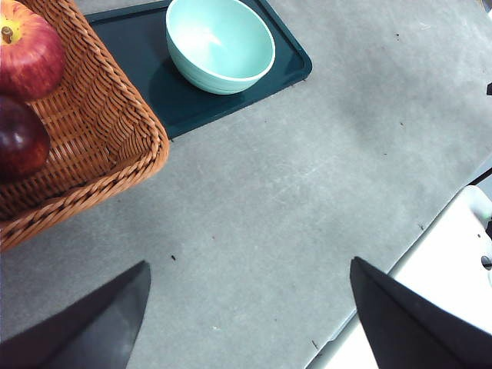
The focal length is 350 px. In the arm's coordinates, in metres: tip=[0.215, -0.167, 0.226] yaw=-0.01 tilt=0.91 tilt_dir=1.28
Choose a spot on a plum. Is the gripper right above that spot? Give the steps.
Plum: at (22, 138)
Where the gripper would land: (172, 333)
Error right in the picture ≈ -0.127 m
Error up in the picture ≈ 0.116 m
Picture right, in the arm's axes = (cos(yaw), sin(yaw)) = (cos(-0.01), sin(-0.01)) = (1.000, -0.010)
Picture up, in the arm's axes = (-sin(yaw), cos(yaw)) = (0.010, 1.000)
Move = error right × picture right + error up × picture up = -0.127 × (1.000, -0.010) + 0.116 × (0.010, 1.000) = (-0.126, 0.117) m
New position = tip + move = (0.215, -0.167) + (-0.126, 0.117) = (0.089, -0.050) m
Length of the move = √((-0.126)² + 0.117²) = 0.172 m
Lined up (within 0.02 m)? 0.172 ≥ 0.02, so no
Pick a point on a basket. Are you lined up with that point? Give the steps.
Basket: at (116, 101)
Where the gripper would land: (172, 333)
Error right in the picture ≈ -0.075 m
Error up in the picture ≈ 0.176 m
Picture right, in the arm's axes = (cos(yaw), sin(yaw)) = (cos(-0.01), sin(-0.01)) = (1.000, -0.010)
Picture up, in the arm's axes = (-sin(yaw), cos(yaw)) = (0.010, 1.000)
Move = error right × picture right + error up × picture up = -0.075 × (1.000, -0.010) + 0.176 × (0.010, 1.000) = (-0.073, 0.177) m
New position = tip + move = (0.215, -0.167) + (-0.073, 0.177) = (0.142, 0.010) m
Length of the move = √((-0.073)² + 0.177²) = 0.191 m
Lined up (within 0.02 m)? 0.191 ≥ 0.02, so no
